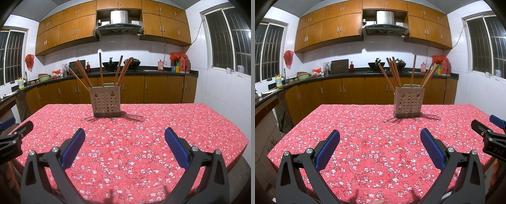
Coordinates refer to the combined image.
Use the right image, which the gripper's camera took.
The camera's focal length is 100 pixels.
Looking at the surface at (361, 111) and the beige perforated utensil holder at pixel (409, 102), what sits nearer the lens is the beige perforated utensil holder at pixel (409, 102).
Of the surface at (397, 44) and the red flowered cloth at pixel (380, 141), the camera is farther from the surface at (397, 44).
Weighing the surface at (400, 62) against the surface at (345, 155) for camera distance, the nearer is the surface at (345, 155).
The distance from the camera to the surface at (459, 64) is 144.7 cm.
The depth of the surface at (340, 173) is 16.7 cm.
